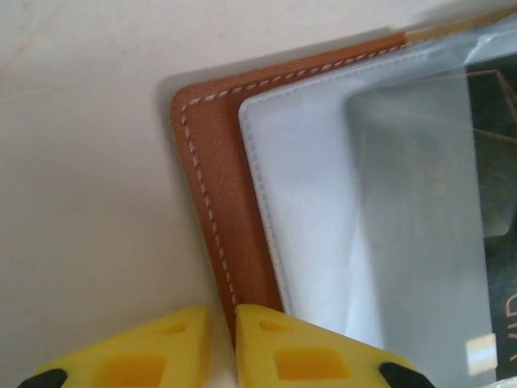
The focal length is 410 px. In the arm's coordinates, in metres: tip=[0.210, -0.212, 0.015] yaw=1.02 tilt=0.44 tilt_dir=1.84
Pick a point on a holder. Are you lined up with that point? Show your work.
Holder: pixel (215, 163)
Spot straight below the gripper: (220, 322)
Error right in the image ≈ -0.002 m
Error up in the image ≈ 0.038 m
Image right, in the arm's axes = (cos(yaw), sin(yaw)) = (cos(1.02), sin(1.02)) = (0.523, 0.852)
Image up, in the arm's axes = (-sin(yaw), cos(yaw)) = (-0.852, 0.523)
Move = error right × image right + error up × image up = -0.002 × (0.523, 0.852) + 0.038 × (-0.852, 0.523) = (-0.033, 0.018) m
Target = tip + move = (0.210, -0.212) + (-0.033, 0.018) = (0.177, -0.194) m
Distance to move = √((-0.033)² + 0.018²) = 0.038 m
Lined up (within 0.02 m)? 0.038 ≥ 0.02, so no
